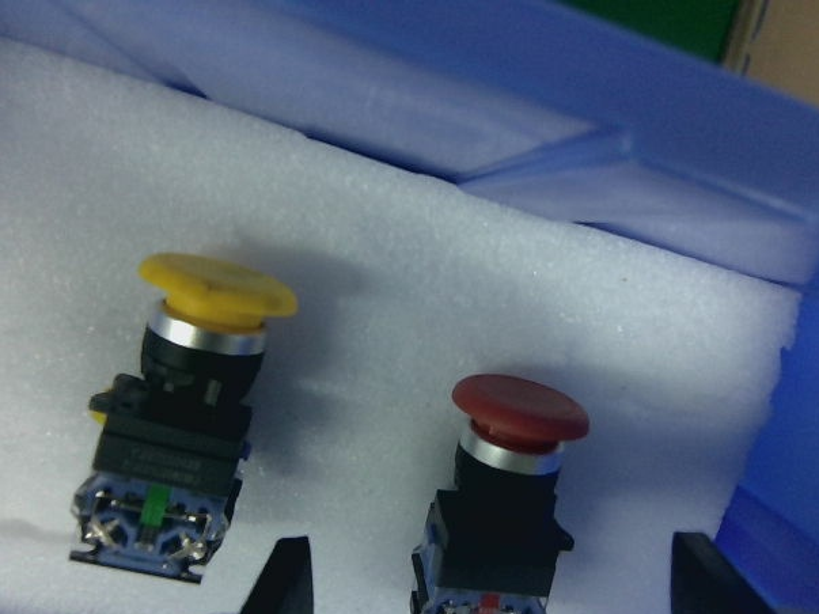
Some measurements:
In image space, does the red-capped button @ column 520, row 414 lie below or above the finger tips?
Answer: Above
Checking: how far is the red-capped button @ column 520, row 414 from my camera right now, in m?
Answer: About 0.167 m
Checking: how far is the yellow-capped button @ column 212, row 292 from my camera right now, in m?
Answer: About 0.148 m
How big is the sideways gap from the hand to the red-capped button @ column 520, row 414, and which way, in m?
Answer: 0.009 m to the right
